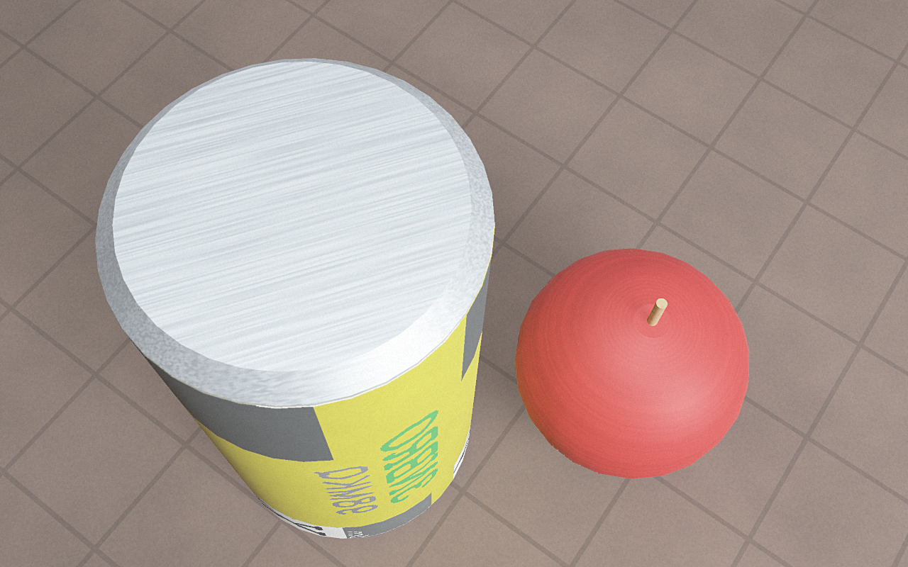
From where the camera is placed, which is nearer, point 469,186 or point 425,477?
point 469,186

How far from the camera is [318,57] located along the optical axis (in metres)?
0.32

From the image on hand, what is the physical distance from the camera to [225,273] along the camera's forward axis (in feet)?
0.47

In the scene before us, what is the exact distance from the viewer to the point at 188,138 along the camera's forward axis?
155 millimetres

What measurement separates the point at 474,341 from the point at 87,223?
167 millimetres

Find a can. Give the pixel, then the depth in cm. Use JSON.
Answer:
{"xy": [309, 283], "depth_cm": 14.4}

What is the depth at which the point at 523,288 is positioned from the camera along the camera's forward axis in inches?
10.99

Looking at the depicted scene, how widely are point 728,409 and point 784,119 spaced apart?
13.0 cm

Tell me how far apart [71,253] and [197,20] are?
0.314ft

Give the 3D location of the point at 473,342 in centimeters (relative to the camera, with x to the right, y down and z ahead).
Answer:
(0.4, 1.1, 16.9)

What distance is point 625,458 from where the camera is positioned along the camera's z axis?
221 mm

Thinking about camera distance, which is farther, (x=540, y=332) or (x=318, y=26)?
(x=318, y=26)

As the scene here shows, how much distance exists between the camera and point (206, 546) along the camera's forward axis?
0.803 feet

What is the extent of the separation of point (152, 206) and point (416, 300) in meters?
0.05

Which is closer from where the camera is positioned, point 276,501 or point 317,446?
point 317,446

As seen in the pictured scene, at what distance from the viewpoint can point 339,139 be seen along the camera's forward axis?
155mm

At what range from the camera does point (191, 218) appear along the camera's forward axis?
14.8cm

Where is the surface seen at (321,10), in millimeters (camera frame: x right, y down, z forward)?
(-47, -96, 324)
